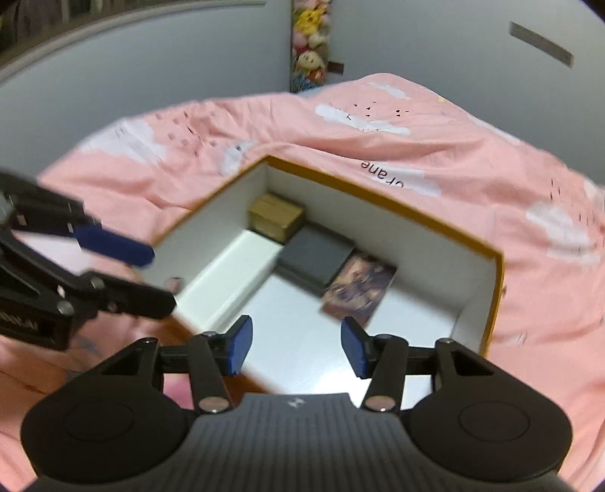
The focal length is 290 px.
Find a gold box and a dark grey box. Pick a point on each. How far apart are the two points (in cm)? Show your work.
Gold box: pixel (276, 216), depth ≈ 34.3 cm
Dark grey box: pixel (317, 257), depth ≈ 33.5 cm
Offset across the image ≈ 7.0 cm
Depth offset = 34.3 − 33.5 = 0.8 cm
Total distance = √(offset across the image² + depth offset²) = √(7.0² + 0.8²) = 7.0 cm
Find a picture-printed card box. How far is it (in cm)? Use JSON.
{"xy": [359, 289], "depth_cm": 31.6}
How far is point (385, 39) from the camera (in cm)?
136.9
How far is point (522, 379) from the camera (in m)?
0.195
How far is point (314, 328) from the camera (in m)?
0.312
